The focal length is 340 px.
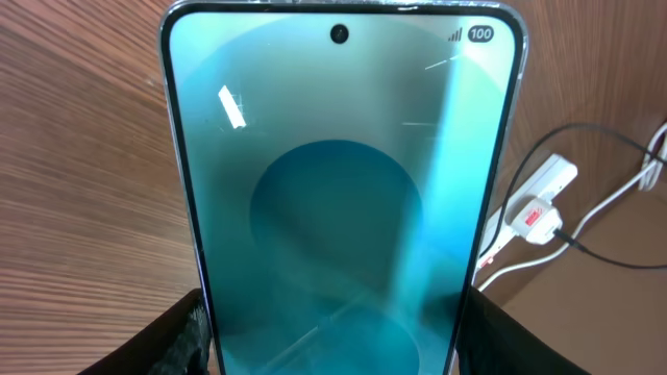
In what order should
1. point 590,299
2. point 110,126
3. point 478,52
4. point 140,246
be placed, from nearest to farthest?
point 478,52, point 110,126, point 140,246, point 590,299

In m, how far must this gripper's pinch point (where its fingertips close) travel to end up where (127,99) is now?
0.141

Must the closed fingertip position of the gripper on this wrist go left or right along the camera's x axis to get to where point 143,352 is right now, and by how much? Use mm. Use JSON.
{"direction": "left", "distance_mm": 34}

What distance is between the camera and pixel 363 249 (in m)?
0.081

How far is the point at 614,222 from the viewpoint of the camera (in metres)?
0.695

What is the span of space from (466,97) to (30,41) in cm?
16.6

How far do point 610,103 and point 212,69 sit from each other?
0.495 metres

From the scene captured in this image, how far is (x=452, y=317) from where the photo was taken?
8.7 centimetres

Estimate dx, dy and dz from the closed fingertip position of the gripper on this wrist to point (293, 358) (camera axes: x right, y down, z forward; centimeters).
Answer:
(-1.1, 1.6, 0.2)

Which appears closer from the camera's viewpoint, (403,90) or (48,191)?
(403,90)

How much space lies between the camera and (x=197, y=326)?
8.0 cm

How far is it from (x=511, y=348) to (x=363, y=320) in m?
0.038

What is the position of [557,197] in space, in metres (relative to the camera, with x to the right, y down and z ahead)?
(0.338, 0.014, 0.509)

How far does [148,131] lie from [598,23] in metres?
0.372

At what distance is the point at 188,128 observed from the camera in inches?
2.77

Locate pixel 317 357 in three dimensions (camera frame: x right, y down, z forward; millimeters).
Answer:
(-5, 49, 97)

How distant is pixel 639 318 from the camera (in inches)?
24.65

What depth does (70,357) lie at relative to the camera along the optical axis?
24.4 centimetres

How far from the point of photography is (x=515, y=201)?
42.2cm

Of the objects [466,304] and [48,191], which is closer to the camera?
[466,304]

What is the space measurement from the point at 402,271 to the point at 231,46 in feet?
0.206

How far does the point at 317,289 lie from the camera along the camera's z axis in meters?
0.086

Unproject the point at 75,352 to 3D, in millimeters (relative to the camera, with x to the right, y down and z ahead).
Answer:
(-188, 120, 243)

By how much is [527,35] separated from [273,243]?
0.932ft

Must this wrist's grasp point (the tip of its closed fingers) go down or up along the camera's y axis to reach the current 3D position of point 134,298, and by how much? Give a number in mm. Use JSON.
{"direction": "down", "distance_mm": 45}

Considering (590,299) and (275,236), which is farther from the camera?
(590,299)

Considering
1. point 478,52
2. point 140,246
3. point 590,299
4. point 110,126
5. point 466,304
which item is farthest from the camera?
point 590,299
